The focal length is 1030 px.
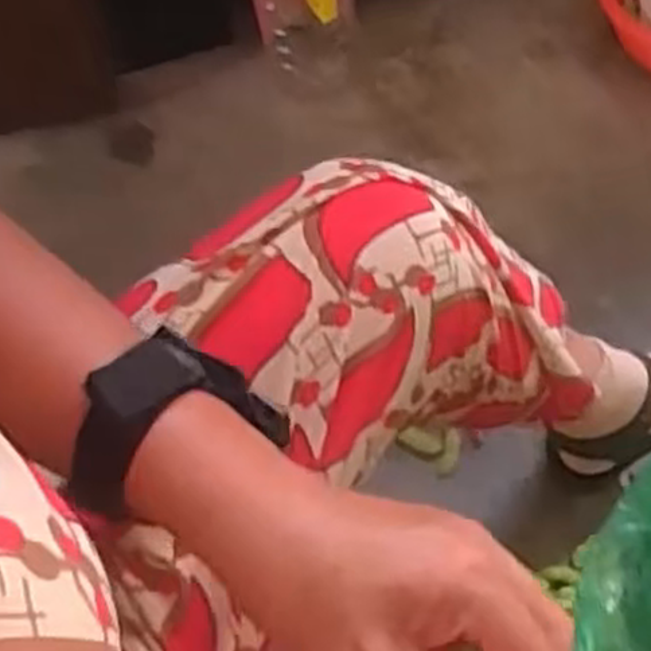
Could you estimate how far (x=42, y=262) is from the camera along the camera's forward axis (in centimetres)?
38.0

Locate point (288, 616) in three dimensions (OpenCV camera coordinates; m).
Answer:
(-0.011, 0.092, 0.346)

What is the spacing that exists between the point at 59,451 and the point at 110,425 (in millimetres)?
24

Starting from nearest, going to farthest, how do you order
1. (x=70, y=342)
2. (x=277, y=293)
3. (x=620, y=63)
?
(x=70, y=342)
(x=277, y=293)
(x=620, y=63)

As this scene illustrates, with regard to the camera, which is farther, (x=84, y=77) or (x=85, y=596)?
(x=84, y=77)

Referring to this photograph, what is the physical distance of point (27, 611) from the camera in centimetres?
26.7

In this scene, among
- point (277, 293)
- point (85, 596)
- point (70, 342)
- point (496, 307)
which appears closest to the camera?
point (85, 596)

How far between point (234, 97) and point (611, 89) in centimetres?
42.8

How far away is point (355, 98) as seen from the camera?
1125 mm

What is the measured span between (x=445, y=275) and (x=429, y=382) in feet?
0.21

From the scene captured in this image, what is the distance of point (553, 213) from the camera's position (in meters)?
1.03

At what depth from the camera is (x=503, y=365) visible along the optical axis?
62.6cm

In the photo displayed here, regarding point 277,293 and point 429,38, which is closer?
point 277,293

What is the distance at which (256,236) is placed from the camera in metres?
0.52

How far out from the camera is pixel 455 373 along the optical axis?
1.948 feet

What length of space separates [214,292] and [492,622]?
227 mm

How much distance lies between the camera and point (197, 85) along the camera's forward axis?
1.16 meters

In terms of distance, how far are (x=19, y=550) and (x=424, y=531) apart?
131mm

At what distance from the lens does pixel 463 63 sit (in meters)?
1.17

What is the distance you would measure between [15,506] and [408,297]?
10.91 inches

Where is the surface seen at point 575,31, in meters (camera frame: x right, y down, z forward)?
(0.303, -0.357, 1.199)

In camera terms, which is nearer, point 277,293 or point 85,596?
point 85,596

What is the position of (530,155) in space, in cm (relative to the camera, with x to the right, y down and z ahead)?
(21.2, -17.6, 103.7)
